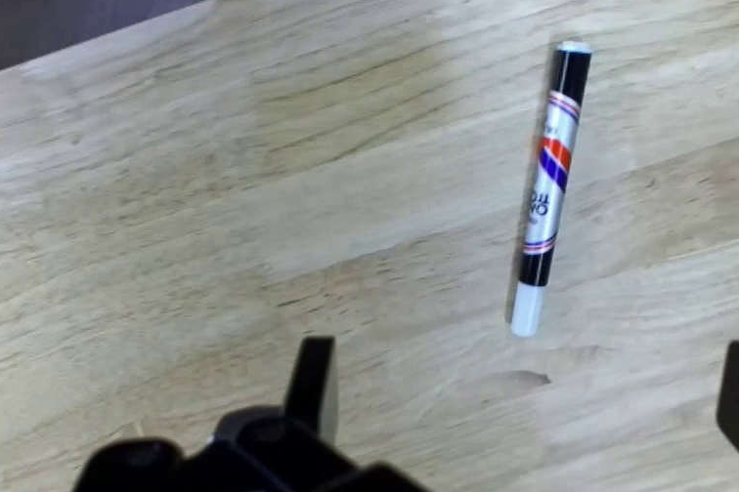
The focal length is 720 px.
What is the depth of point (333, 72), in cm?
34.1
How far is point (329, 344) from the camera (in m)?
0.148
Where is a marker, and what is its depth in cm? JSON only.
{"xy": [547, 186], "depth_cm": 34.7}
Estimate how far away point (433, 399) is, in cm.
39.8
